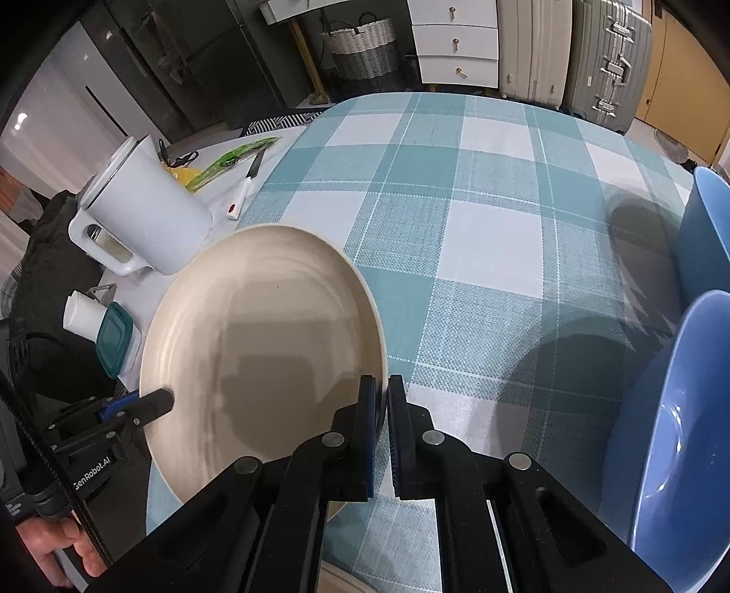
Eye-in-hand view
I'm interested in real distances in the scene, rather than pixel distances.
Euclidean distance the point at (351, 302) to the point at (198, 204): 41.3 centimeters.
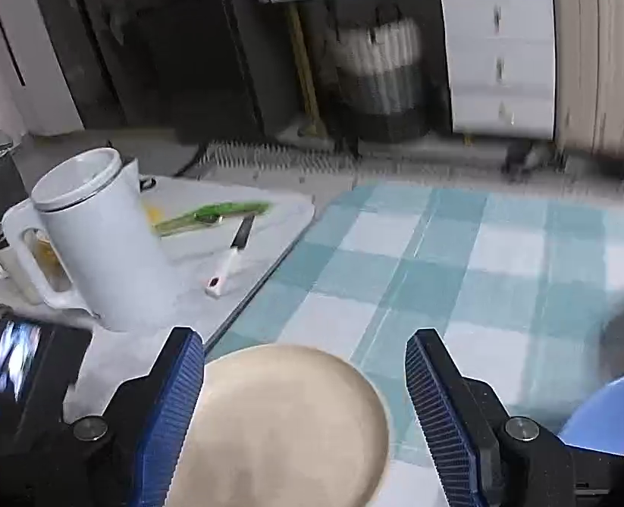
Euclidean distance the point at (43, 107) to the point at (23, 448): 293.1 centimeters.
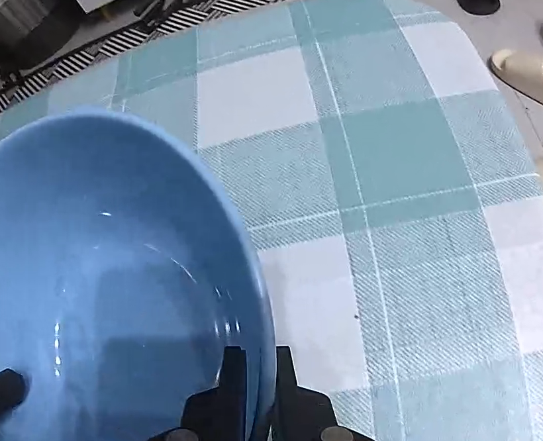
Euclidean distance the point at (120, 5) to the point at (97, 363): 138.9 centimeters.
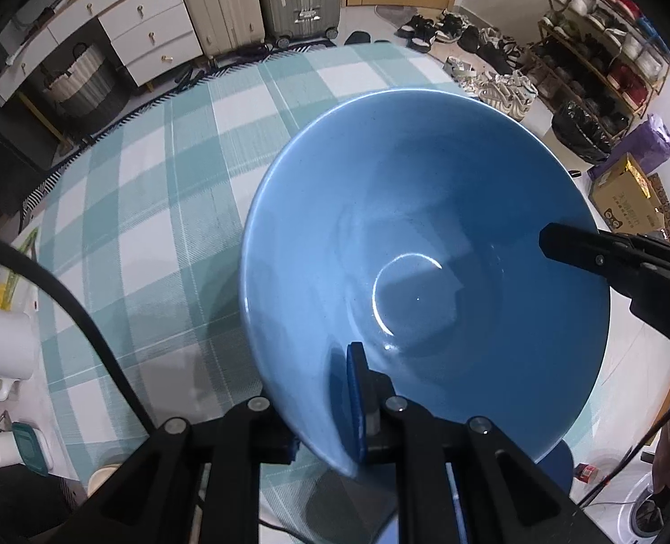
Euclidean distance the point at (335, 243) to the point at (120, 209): 29.3 centimeters.
